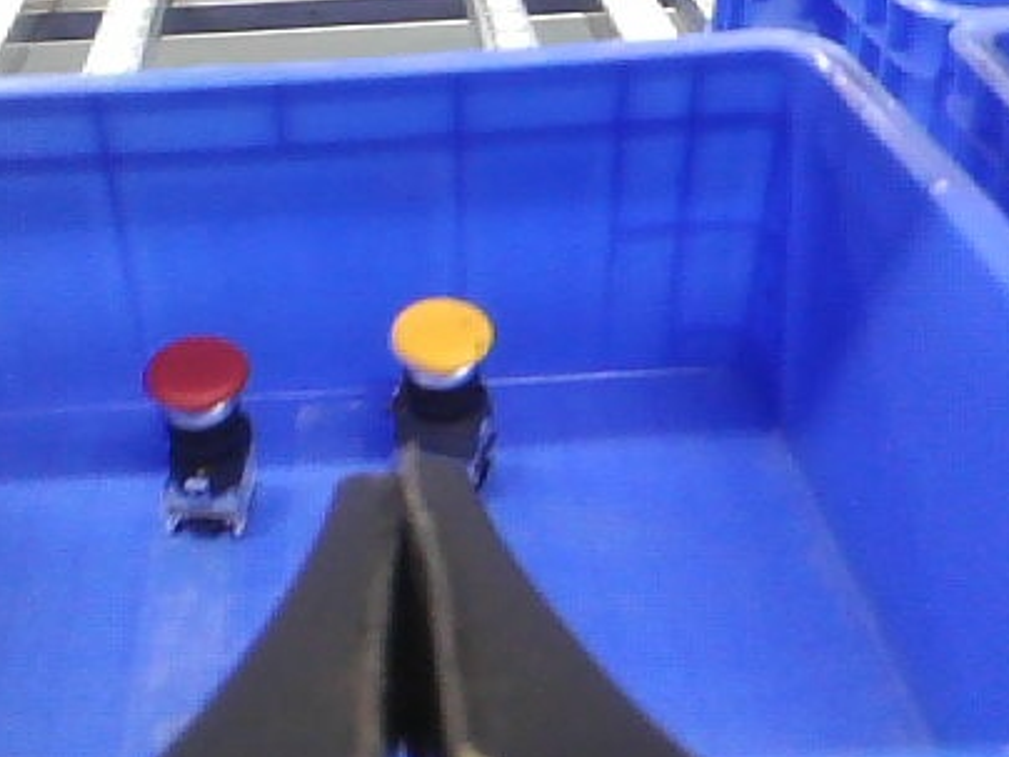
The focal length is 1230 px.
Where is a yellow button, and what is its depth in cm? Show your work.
Location: (440, 333)
Edges: (393, 336), (493, 336)
Span in the image = 493 - 393 = 100 px
Physical span ≈ 3.8 cm
Distance from the camera = focal length × physical span / span in the image = 1230 × 3.8 / 100 = 46.7 cm
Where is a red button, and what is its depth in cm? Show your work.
Location: (201, 371)
Edges: (146, 373), (248, 373)
Span in the image = 248 - 146 = 102 px
Physical span ≈ 3.8 cm
Distance from the camera = focal length × physical span / span in the image = 1230 × 3.8 / 102 = 45.8 cm
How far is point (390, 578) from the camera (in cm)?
9.2
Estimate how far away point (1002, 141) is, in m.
0.44
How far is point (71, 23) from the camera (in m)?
1.11
